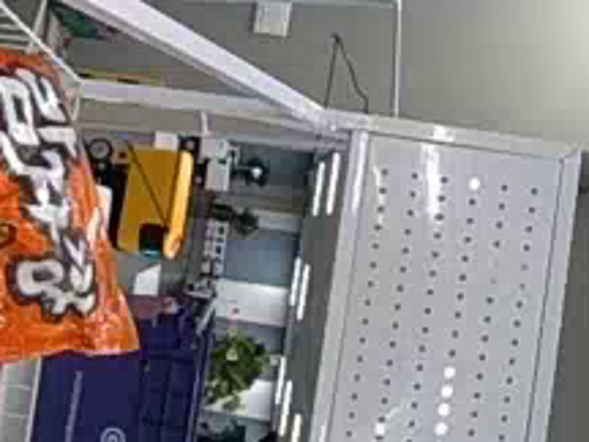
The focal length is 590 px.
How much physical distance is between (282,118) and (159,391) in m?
0.77

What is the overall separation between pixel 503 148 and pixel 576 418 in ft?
8.16

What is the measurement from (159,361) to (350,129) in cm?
74.3

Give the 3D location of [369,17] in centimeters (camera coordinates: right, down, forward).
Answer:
(25.1, -71.3, 214.2)

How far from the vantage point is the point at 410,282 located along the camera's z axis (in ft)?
1.74

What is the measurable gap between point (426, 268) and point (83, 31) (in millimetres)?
1665

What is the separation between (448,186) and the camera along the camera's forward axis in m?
0.54

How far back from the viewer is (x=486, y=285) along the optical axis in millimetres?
536

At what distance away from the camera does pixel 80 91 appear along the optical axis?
50.4cm

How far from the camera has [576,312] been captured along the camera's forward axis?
2.79 metres

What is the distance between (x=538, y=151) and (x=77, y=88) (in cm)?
40.1

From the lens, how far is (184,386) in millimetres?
1108

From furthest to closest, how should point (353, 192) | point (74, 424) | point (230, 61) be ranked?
point (74, 424) → point (353, 192) → point (230, 61)

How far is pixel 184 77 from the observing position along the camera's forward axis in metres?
2.14

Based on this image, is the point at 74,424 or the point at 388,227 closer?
the point at 388,227

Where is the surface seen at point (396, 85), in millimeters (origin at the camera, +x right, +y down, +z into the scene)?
(331, -456, 2080)

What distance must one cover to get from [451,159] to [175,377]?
0.76 m

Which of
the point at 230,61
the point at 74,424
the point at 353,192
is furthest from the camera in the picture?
the point at 74,424

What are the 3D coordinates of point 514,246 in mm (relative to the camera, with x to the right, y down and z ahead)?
(180, 22, 538)

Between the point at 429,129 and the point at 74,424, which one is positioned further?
the point at 74,424

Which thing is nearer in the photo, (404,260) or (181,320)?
(404,260)

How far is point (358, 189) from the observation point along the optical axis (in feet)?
1.72

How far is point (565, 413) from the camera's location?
2753 mm
